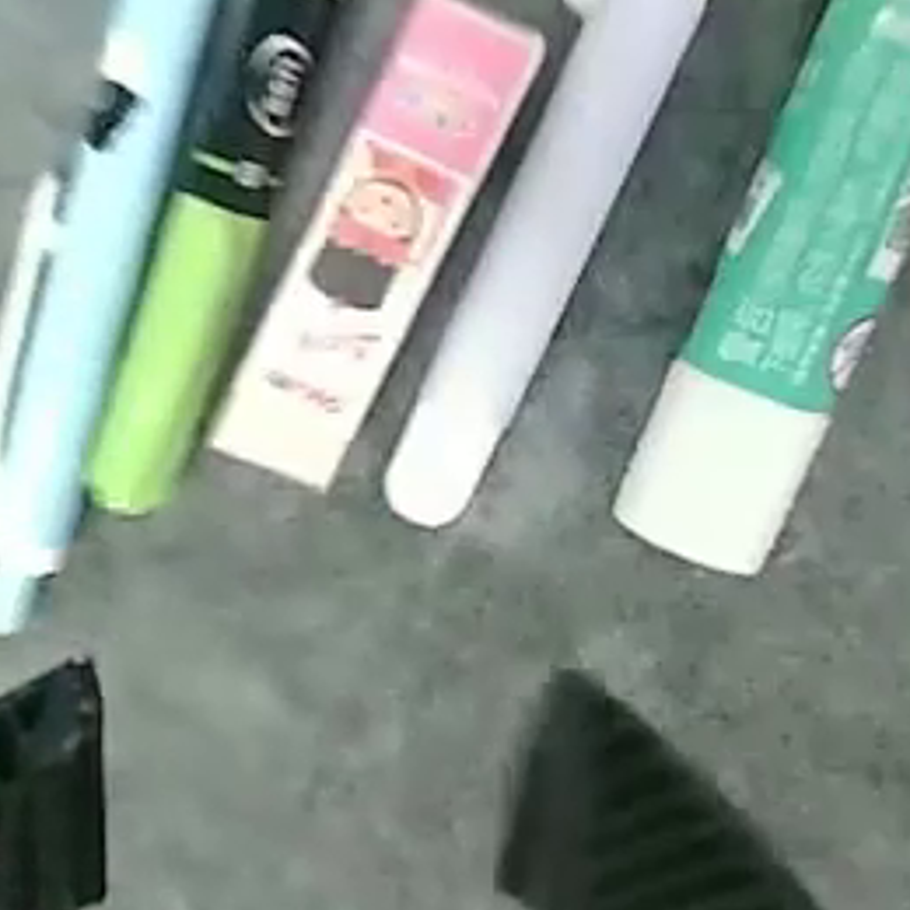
(1) Reading the image from right to left, which do you come to first, the light blue pen located at (92,211) or the green marker located at (257,96)?
Solution: the green marker
(2) Sweeping your eyes right to left across the picture, which one do you see second, the green marker located at (257,96) or the small pink eraser located at (449,89)?
Solution: the green marker
(3) Which way in the image should the small pink eraser located at (449,89) be dragged so it ends up nearer the light blue pen located at (92,211), left or right?
Solution: left
